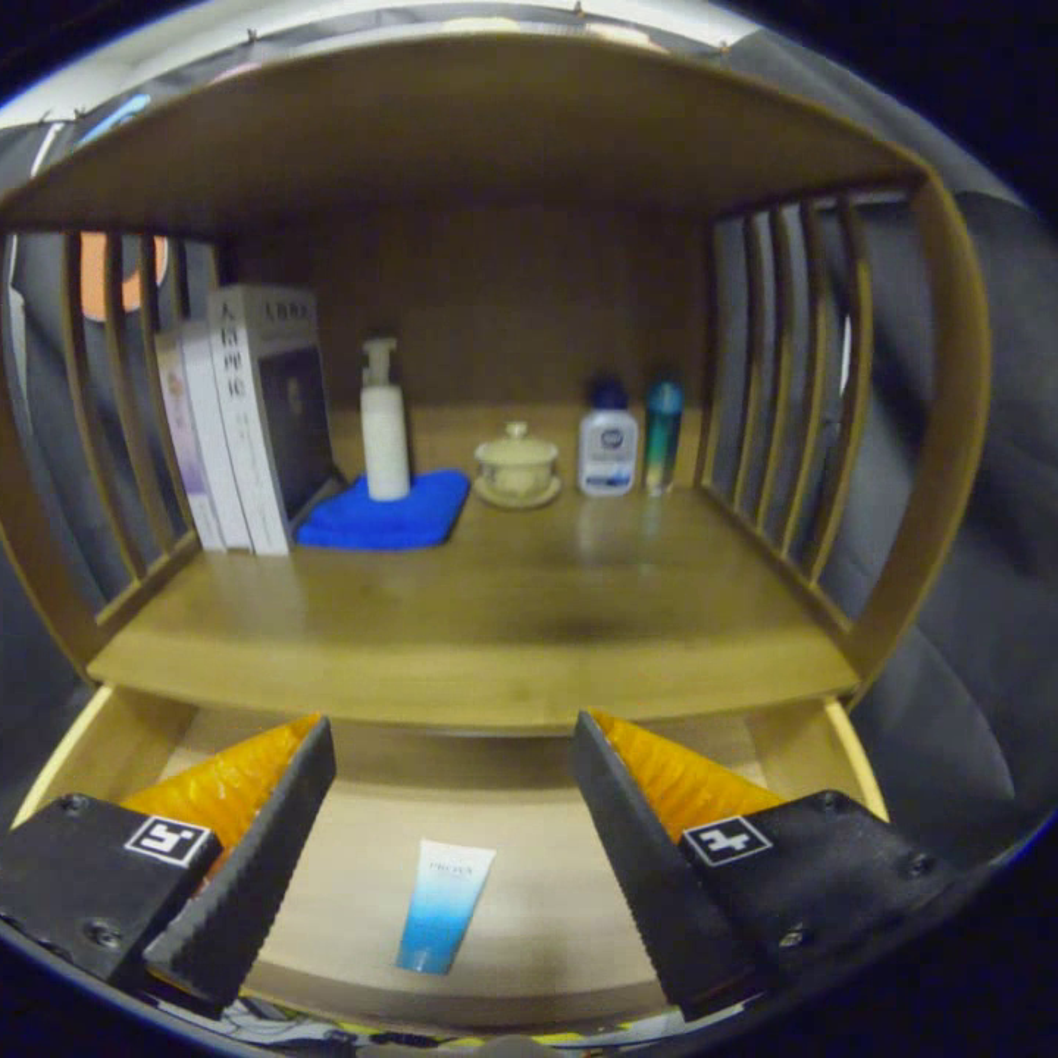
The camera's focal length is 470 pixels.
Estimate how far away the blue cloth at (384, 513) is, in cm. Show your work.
Actual size ≈ 14.8 cm
Edges: (304, 522), (462, 506)
Apparent size = √((462 - 304)² + (522 - 506)²) = 159 px
Depth = focal length × actual size / apparent size = 470 × 14.8 / 159 = 43.7 cm
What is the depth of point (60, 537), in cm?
77.8
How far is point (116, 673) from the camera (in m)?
0.25
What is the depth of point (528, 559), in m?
0.38
